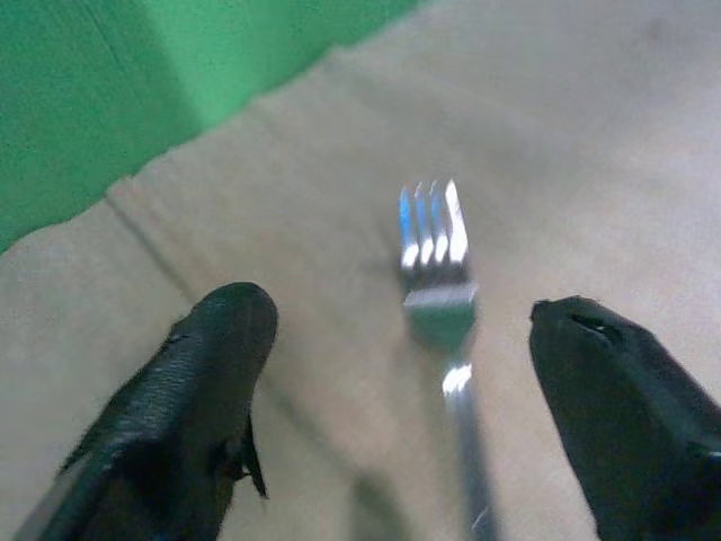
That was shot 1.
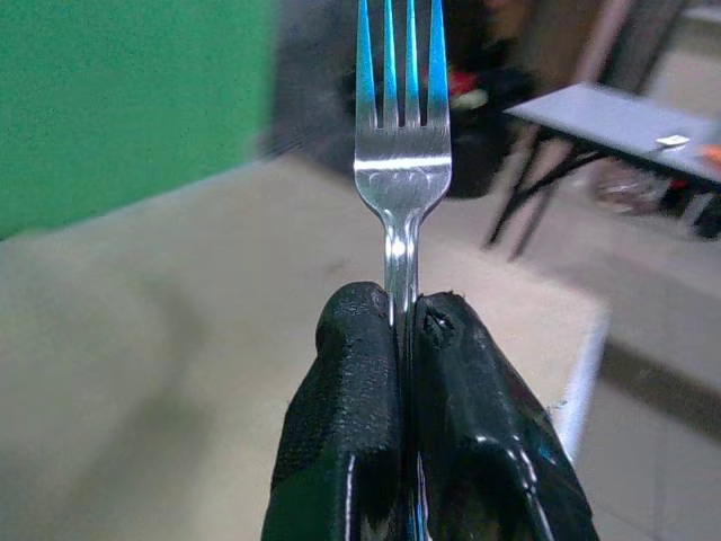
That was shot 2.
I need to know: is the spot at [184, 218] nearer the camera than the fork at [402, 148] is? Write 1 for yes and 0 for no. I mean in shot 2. 0
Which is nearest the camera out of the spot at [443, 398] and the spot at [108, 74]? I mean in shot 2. the spot at [443, 398]
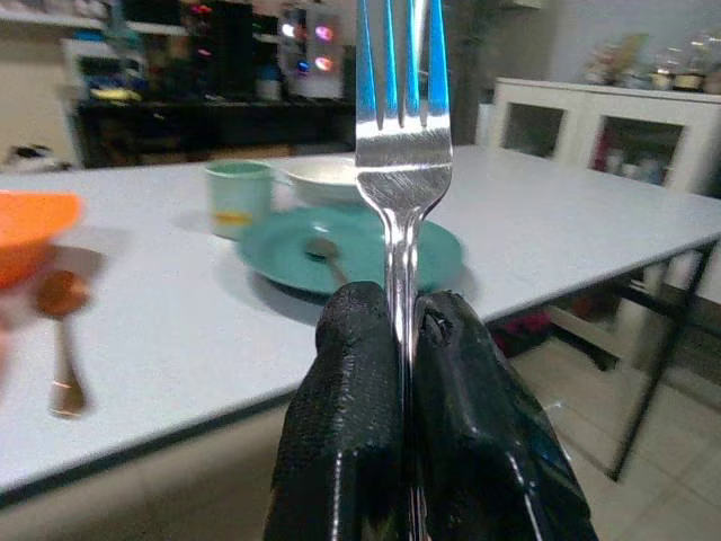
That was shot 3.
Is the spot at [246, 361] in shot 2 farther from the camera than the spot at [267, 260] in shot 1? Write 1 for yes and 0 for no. 1
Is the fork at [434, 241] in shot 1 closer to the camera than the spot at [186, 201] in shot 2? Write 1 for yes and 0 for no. 1
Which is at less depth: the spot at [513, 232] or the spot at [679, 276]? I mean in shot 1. the spot at [679, 276]
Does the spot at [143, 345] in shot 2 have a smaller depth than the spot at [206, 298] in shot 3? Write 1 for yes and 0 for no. 1
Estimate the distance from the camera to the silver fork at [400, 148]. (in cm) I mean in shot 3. roughly 11.6 cm
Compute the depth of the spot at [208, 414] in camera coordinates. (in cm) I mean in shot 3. roughly 28.1 cm
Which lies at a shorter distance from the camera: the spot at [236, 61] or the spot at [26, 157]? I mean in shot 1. the spot at [26, 157]
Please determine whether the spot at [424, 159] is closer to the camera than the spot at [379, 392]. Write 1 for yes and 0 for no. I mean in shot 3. 0
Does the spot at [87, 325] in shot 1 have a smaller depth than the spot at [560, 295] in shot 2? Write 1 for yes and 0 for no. 1
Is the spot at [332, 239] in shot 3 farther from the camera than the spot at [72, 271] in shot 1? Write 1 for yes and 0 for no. 1
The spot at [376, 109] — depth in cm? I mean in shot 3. roughly 11.9 cm
